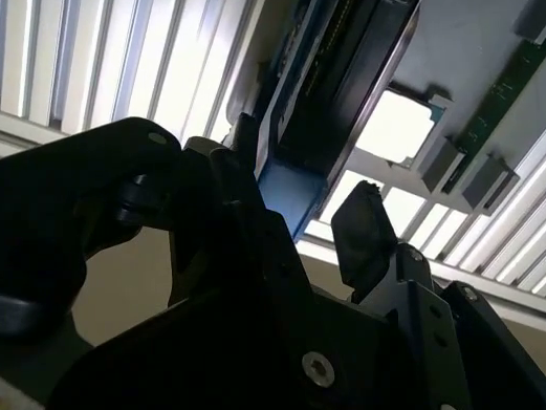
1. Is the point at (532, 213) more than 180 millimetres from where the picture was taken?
Yes
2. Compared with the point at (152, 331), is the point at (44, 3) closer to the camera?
No
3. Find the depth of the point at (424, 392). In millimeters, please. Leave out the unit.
70
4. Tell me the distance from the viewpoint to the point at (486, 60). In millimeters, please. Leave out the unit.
248
